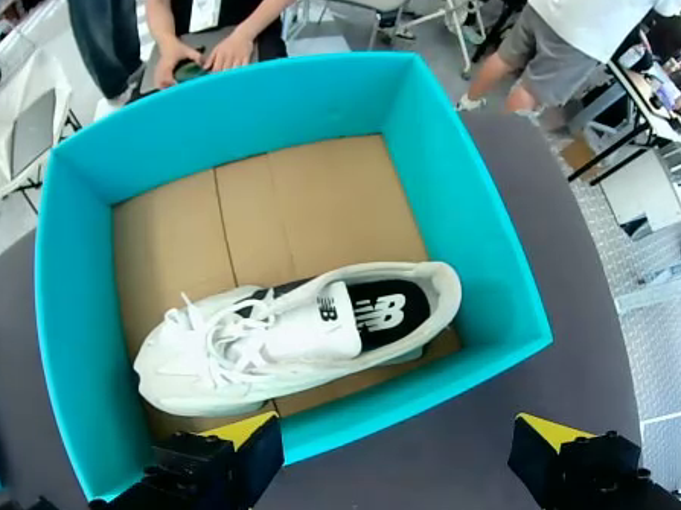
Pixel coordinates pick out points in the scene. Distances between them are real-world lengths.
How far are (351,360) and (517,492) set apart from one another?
0.31 m

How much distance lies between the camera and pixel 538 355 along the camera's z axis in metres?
0.33

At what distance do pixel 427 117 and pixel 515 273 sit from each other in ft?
0.56

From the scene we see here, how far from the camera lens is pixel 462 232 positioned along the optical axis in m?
0.28

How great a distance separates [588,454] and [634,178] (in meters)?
2.16

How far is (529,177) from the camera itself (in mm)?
430

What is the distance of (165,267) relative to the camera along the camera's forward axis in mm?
312

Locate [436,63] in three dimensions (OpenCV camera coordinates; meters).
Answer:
(0.516, -1.203, 1.656)

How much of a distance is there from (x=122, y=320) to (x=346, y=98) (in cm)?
33.5

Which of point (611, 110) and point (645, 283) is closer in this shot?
point (645, 283)

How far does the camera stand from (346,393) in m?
0.30

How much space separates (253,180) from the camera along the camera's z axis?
35.5 centimetres

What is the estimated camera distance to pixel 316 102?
312mm

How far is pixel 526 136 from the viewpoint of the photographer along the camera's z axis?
0.46m

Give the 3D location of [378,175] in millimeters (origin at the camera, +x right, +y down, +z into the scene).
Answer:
(43, -96, 377)

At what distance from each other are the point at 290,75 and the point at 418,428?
14.69 inches

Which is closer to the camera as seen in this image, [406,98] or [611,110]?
[406,98]

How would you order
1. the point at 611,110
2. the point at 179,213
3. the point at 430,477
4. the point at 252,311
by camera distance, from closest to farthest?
the point at 252,311
the point at 430,477
the point at 179,213
the point at 611,110

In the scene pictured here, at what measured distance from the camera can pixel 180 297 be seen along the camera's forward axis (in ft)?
1.00

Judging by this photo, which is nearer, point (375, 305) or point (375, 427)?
point (375, 427)

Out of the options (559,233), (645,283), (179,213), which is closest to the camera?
(179,213)

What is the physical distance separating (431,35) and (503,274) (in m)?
2.22

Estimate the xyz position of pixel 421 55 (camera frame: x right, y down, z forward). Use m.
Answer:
(0.423, -1.250, 1.659)
